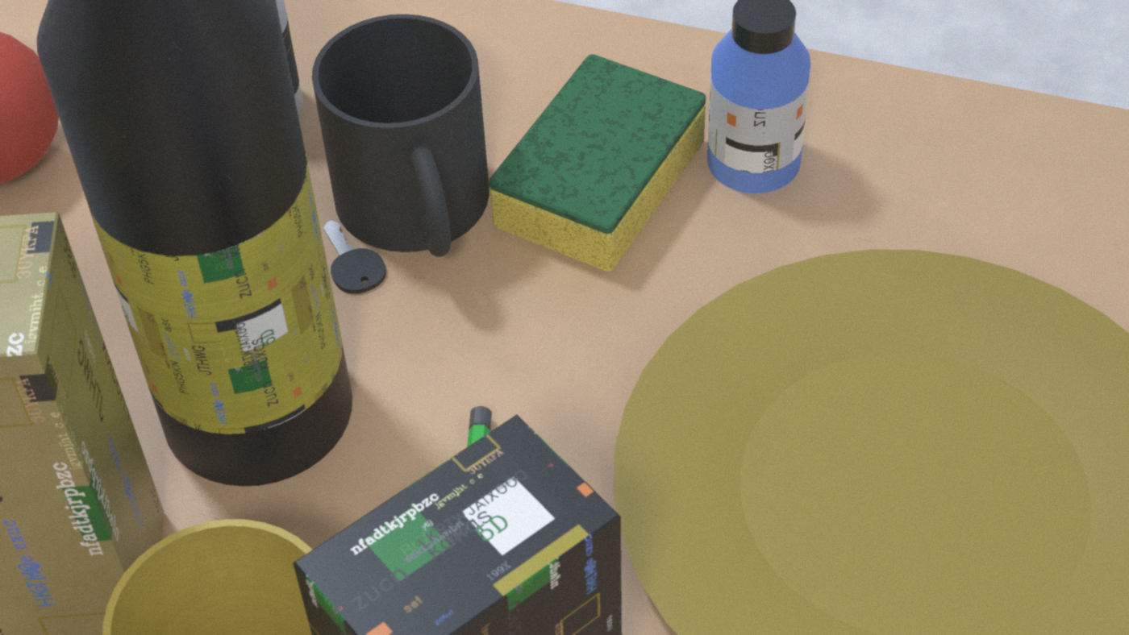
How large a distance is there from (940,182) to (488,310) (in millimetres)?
241

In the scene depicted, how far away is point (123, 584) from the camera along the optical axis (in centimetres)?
69.0

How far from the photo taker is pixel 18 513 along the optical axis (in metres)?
0.693

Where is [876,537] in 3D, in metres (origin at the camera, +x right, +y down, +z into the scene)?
(0.134, 0.095, 0.791)

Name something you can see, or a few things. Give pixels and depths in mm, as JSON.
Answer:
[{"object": "sponge", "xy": [598, 161], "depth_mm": 899}, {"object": "mug", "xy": [405, 155], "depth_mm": 858}]

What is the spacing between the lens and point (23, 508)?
27.21 inches

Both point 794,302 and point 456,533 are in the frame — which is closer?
point 456,533

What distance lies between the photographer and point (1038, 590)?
2.532 feet

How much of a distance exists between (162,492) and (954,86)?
0.462 m

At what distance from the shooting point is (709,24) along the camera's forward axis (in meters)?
1.999

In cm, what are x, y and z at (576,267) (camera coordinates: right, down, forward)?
(0.6, -2.4, 90.0)

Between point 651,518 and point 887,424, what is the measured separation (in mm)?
121

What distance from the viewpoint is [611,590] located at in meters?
0.647

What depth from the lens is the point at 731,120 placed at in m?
0.896

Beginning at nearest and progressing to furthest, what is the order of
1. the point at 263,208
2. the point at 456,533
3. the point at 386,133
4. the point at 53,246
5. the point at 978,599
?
the point at 456,533, the point at 53,246, the point at 263,208, the point at 978,599, the point at 386,133

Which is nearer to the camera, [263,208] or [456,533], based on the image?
[456,533]

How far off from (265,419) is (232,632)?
95 millimetres

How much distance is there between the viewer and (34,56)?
925 mm
